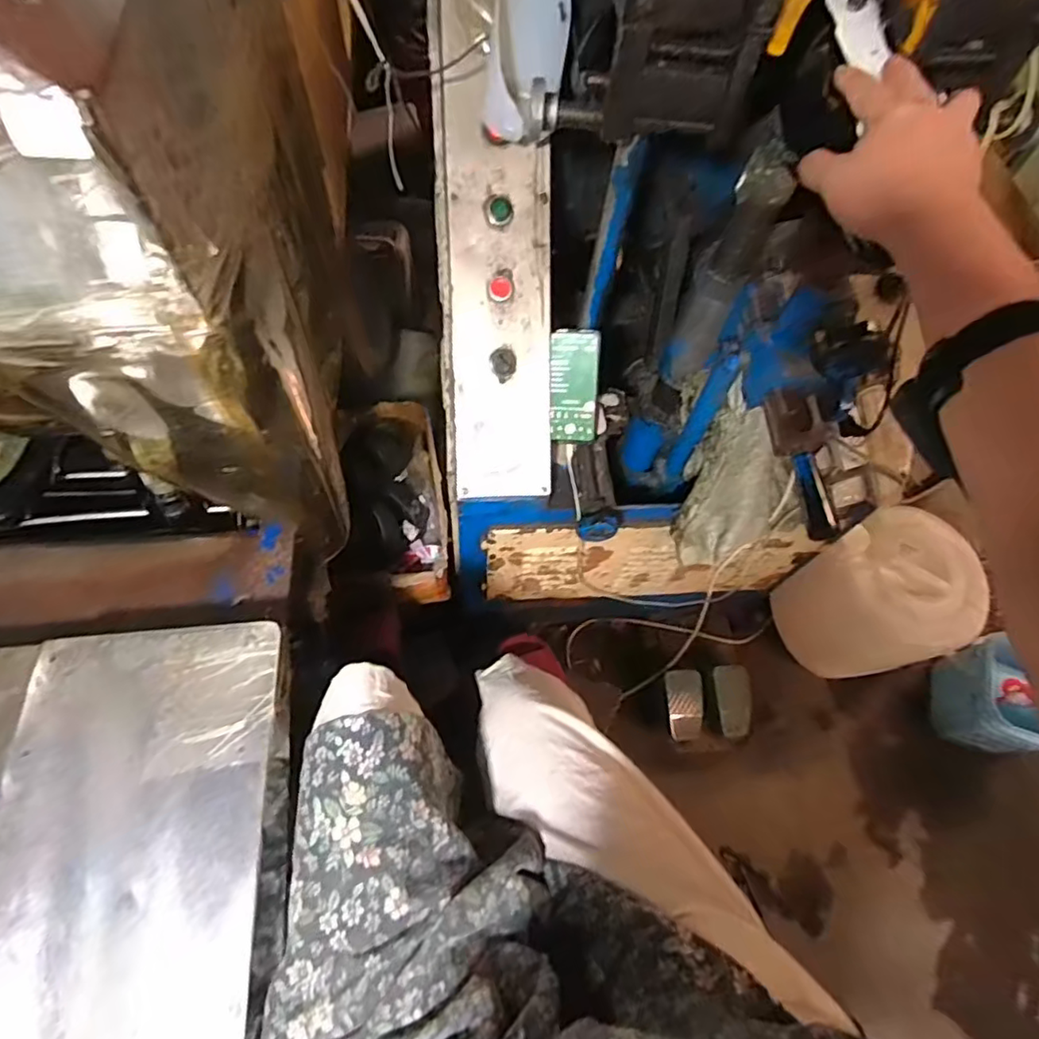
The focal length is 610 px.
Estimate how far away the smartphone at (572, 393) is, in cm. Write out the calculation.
Opposite edges: (574, 330), (574, 443)
Actual size parallel to the image plane ≈ 16.1 cm
Size in pixels = 443 − 330 = 113 px
Depth = focal length × actual size / size in pixels = 610 × 16.1 / 113 = 86.9 cm
